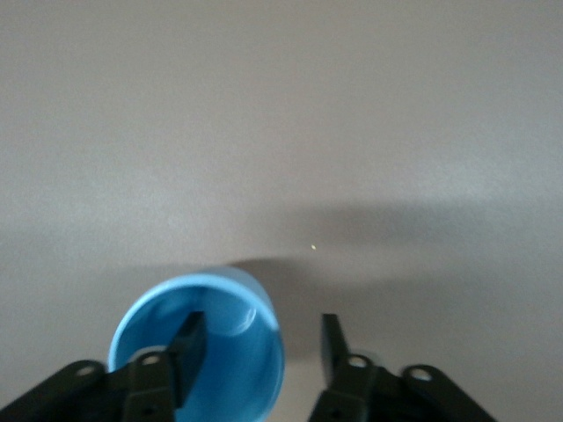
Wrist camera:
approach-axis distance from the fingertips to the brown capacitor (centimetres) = brown capacitor not found
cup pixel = (221,368)
